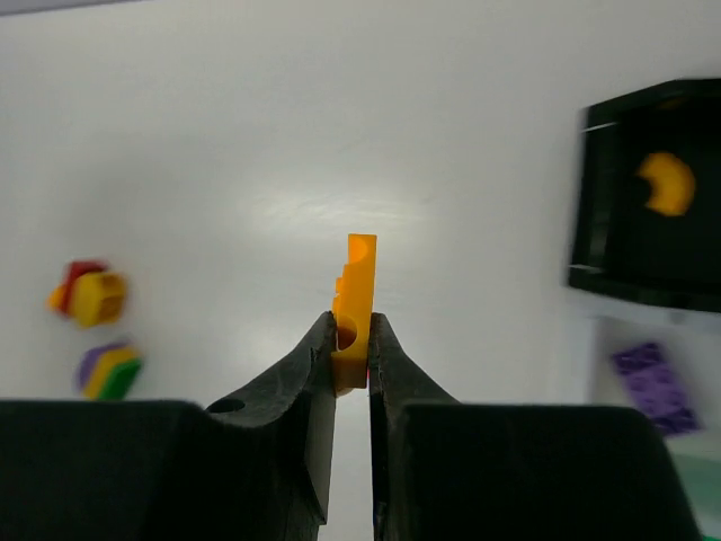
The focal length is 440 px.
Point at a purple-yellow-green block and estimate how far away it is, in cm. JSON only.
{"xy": [108, 369], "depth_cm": 46.2}
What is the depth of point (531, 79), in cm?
32.4
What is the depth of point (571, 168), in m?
0.318
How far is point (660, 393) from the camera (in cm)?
28.7
